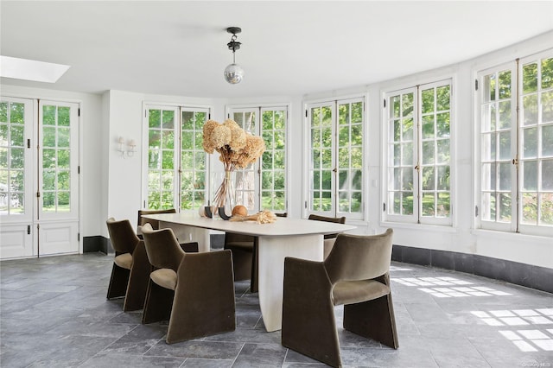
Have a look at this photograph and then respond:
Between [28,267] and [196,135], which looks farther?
[196,135]

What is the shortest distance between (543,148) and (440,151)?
1288mm

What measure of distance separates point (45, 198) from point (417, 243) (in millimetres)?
5723

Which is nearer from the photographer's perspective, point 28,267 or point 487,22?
point 487,22

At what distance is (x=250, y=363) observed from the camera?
247 centimetres

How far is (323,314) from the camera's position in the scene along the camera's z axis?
96.2 inches

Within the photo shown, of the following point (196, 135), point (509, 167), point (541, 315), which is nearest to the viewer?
point (541, 315)

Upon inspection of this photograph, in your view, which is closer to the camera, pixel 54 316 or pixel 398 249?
pixel 54 316

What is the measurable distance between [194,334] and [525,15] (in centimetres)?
393

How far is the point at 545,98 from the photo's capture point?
4137 mm

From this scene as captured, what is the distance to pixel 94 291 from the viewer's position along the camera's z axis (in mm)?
4172

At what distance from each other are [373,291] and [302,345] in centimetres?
58

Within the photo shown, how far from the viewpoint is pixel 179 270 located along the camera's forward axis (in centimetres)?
276

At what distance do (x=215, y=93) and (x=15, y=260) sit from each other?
4.01 metres

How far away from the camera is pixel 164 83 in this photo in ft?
19.5

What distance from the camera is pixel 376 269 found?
2469mm

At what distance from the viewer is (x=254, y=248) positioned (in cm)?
416

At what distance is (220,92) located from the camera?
654cm

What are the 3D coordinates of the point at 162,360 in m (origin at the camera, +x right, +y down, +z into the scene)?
(-0.72, 1.12, 2.50)

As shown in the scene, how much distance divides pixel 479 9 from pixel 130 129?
5230 mm

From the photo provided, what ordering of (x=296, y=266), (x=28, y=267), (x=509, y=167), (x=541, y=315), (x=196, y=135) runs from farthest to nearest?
1. (x=196, y=135)
2. (x=28, y=267)
3. (x=509, y=167)
4. (x=541, y=315)
5. (x=296, y=266)

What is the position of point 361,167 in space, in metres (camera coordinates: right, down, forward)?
(1.32, -0.26, 6.16)

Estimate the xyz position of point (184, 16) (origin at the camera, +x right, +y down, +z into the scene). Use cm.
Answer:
(-83, -150, 356)
